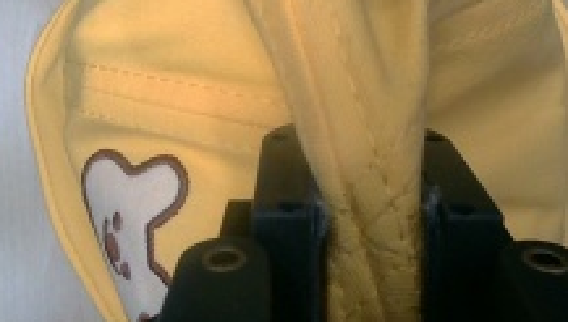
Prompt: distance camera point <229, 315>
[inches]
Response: 2.5

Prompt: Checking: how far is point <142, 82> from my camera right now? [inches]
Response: 5.2

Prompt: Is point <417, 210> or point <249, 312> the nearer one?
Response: point <249, 312>

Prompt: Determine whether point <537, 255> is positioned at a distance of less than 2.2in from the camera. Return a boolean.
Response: false

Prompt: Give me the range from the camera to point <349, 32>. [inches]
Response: 3.3

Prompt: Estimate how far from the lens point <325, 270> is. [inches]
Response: 3.4

